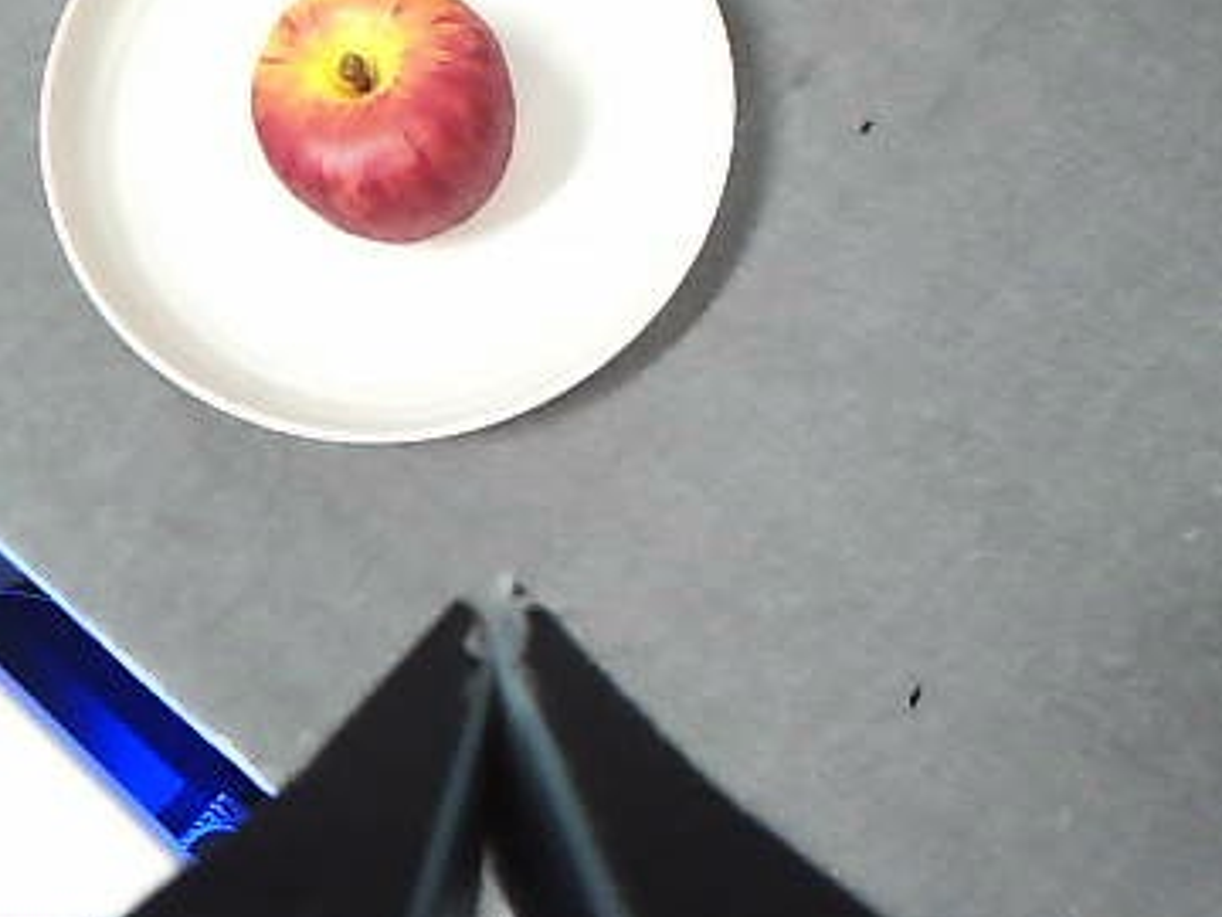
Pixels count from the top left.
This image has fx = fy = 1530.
**Which is shorter in length in real life, the plate at column 307, row 327 or the apple?
[1] the apple
[2] the plate**
1

**The plate at column 307, row 327 stays where it is. Does the apple need to move up or down in the image to get there?
[1] down
[2] up**
1

**Which horizontal direction must the plate at column 307, row 327 itself travel to be centred in the picture?
[1] left
[2] right**
2

